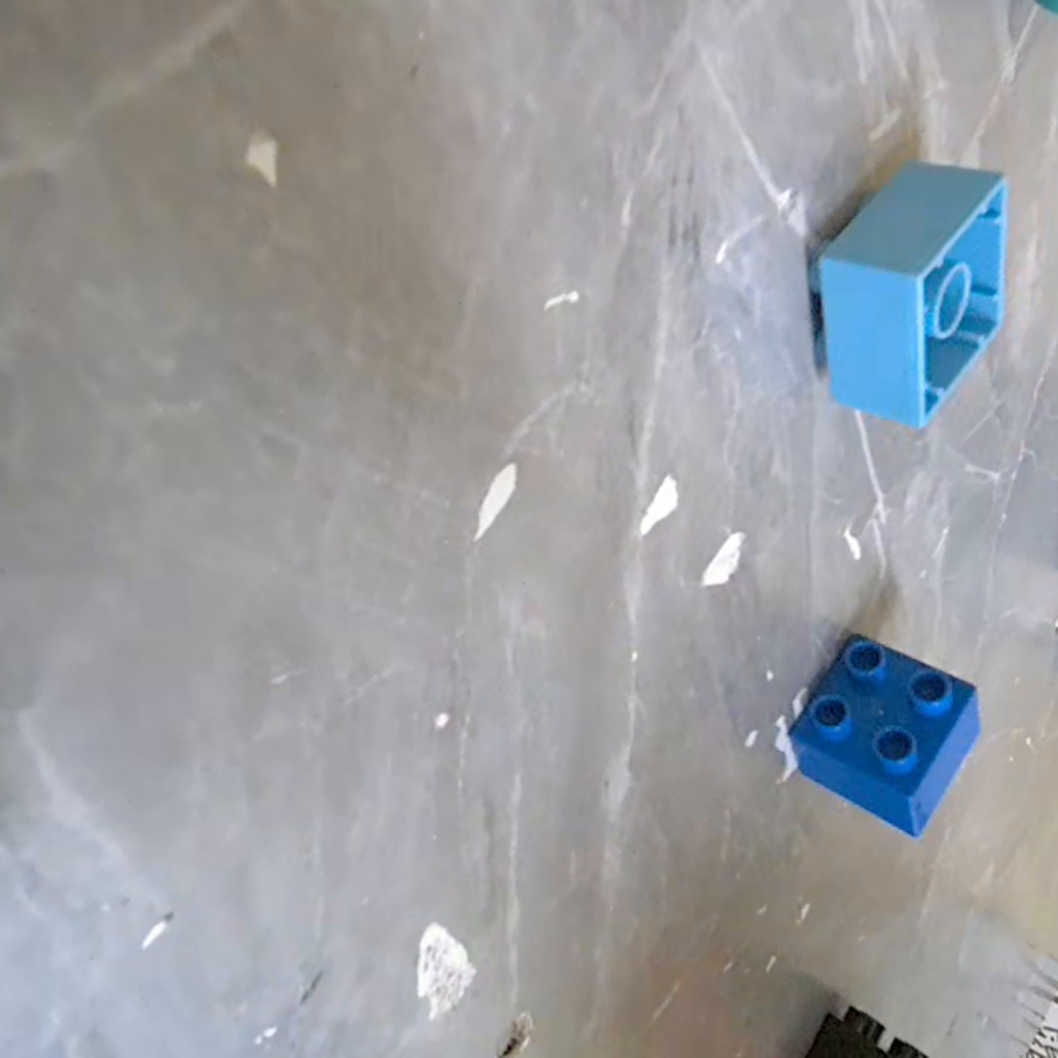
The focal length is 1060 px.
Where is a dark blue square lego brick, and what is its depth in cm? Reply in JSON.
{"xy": [892, 720], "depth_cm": 25.0}
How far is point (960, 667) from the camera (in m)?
0.338
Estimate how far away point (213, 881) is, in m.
0.140
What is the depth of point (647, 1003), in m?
0.249
